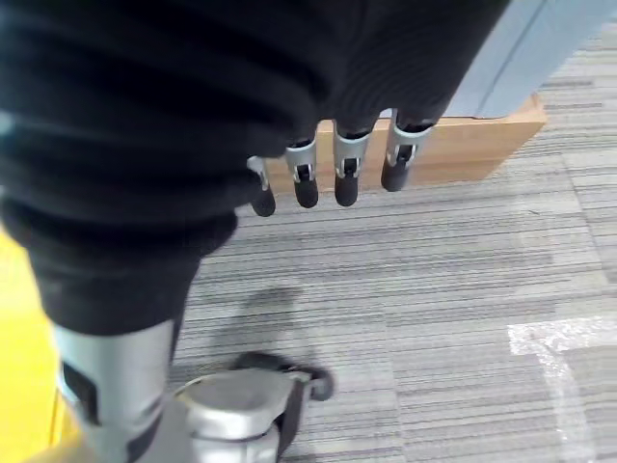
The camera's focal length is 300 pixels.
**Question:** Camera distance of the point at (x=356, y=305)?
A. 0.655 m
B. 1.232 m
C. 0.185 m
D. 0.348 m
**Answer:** A

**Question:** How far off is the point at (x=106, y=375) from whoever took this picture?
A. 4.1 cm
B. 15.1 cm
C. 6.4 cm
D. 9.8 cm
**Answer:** D

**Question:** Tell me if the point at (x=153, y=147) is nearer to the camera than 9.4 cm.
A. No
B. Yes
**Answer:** B

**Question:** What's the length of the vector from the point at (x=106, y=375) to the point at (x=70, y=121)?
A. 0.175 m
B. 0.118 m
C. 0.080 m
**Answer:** C

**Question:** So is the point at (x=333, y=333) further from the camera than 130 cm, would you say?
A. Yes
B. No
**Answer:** B

